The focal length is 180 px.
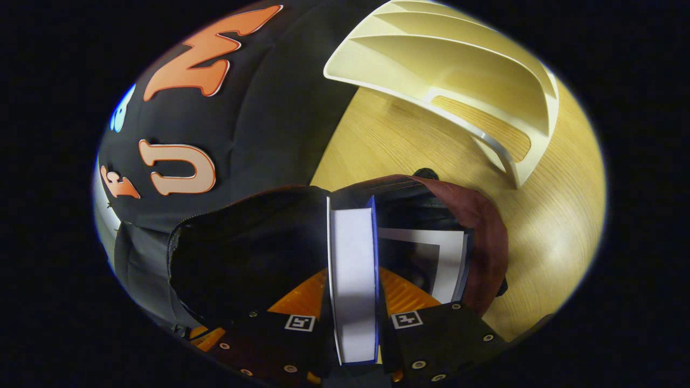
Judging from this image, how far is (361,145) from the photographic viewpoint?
43.4cm

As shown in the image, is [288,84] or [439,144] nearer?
[439,144]

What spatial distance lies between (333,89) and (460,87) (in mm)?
375

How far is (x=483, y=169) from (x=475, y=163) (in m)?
0.016

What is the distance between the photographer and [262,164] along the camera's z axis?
52.9 centimetres

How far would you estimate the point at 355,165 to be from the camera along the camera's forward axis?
0.448 meters

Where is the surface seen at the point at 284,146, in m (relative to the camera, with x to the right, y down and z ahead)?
(-0.195, -0.191, 0.517)

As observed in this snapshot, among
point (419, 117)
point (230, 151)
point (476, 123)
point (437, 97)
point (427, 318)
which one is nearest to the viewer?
point (427, 318)

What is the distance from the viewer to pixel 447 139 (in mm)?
228

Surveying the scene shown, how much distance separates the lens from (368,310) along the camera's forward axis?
0.094 meters

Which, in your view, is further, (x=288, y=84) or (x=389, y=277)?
(x=288, y=84)

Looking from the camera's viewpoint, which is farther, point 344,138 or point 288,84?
point 344,138

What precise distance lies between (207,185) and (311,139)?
1.403 ft

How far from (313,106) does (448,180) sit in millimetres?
433

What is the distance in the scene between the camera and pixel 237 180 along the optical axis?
53.1cm

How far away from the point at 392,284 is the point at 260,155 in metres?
0.548

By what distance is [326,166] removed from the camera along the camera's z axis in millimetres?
596

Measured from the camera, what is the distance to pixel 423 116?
0.267m

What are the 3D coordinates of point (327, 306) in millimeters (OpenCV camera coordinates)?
(-10, 73, 84)

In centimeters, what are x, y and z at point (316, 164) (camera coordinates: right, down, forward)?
(-10.9, -14.9, 65.1)

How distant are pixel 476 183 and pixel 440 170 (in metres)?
0.068

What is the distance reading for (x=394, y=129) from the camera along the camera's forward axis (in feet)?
1.093

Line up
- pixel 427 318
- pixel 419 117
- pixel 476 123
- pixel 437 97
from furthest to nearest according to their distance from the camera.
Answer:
1. pixel 419 117
2. pixel 437 97
3. pixel 476 123
4. pixel 427 318
